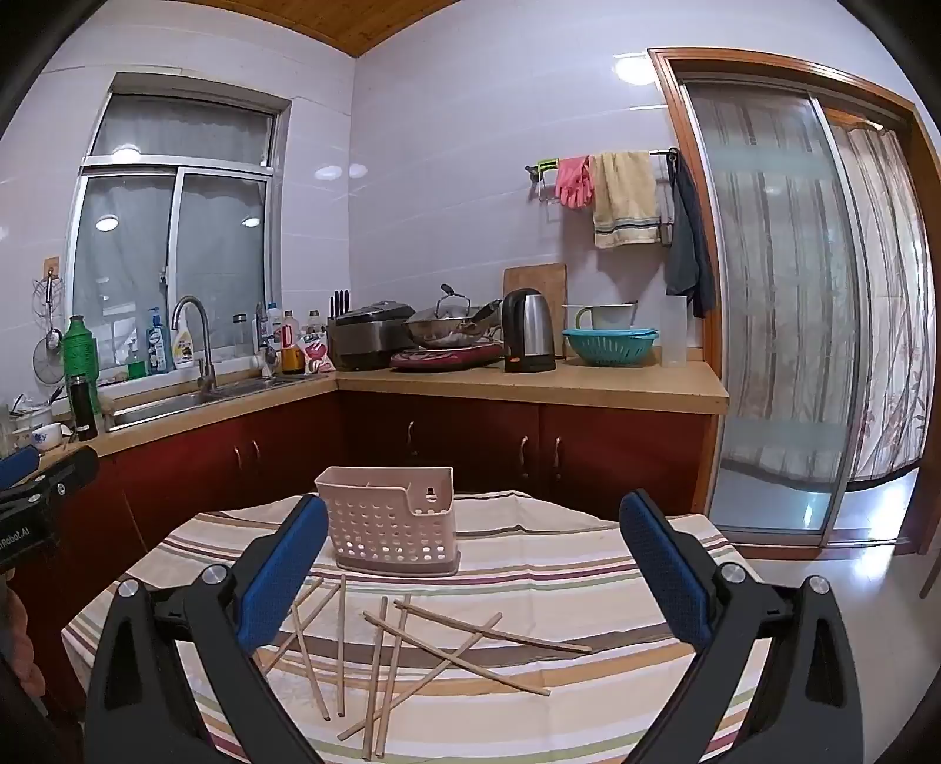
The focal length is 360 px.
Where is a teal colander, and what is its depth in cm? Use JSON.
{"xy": [596, 346], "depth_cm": 99.4}
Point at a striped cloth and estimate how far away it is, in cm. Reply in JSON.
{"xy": [560, 574], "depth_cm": 44.4}
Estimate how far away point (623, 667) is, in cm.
26.9
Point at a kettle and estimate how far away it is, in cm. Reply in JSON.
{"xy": [527, 346], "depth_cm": 96.4}
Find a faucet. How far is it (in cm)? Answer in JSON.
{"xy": [207, 375], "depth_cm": 111.0}
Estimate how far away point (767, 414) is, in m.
1.127
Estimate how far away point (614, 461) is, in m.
0.740
